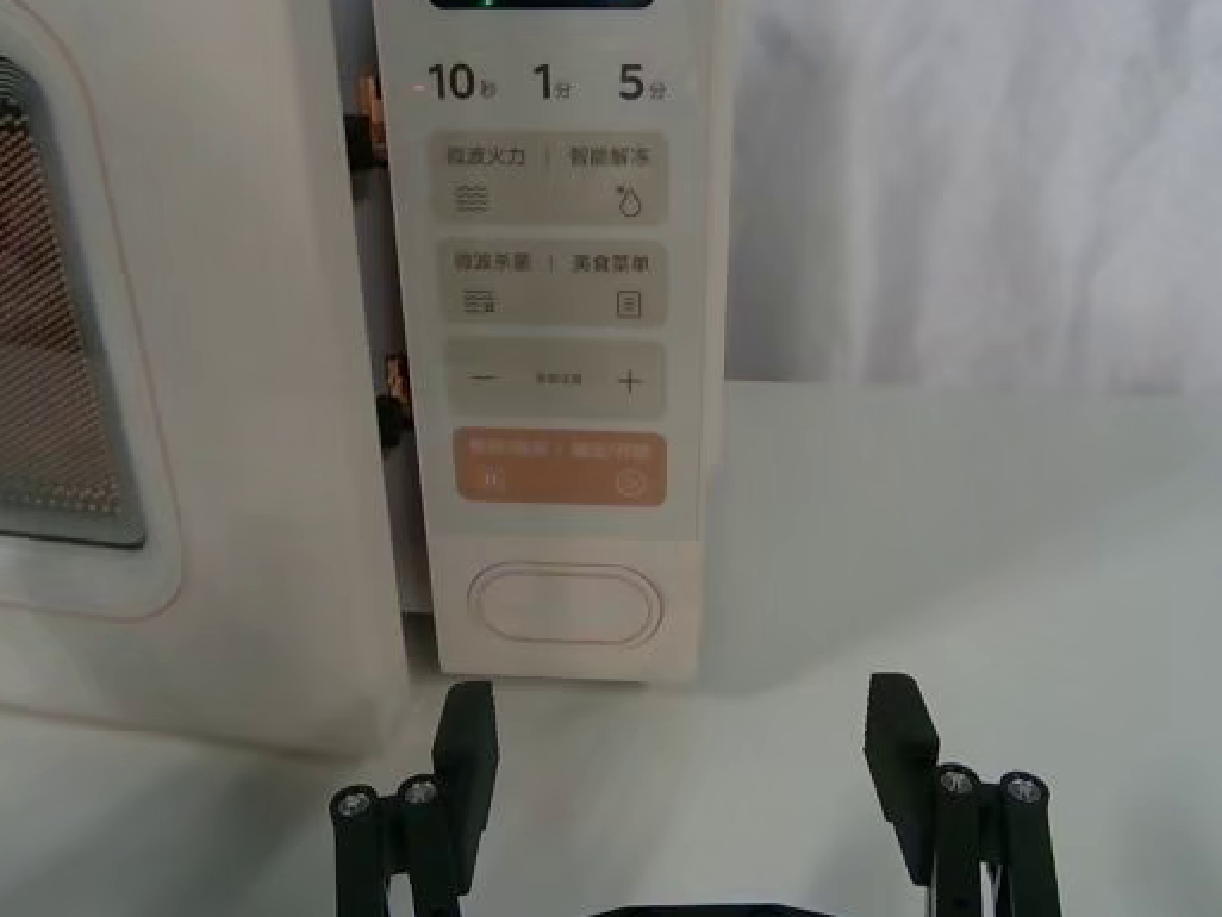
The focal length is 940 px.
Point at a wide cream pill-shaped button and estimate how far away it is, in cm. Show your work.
Location: (563, 606)
Edge pixels: (467, 600), (660, 607)
Size in pixels = √((660 − 467)² + (607 − 600)²) = 193 px
Real size ≈ 5.7 cm
Depth = focal length × real size ÷ size in pixels = 940 × 5.7 ÷ 193 = 27.8 cm
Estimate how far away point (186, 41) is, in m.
0.160
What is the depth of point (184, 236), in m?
0.176
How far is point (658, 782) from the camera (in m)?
0.271
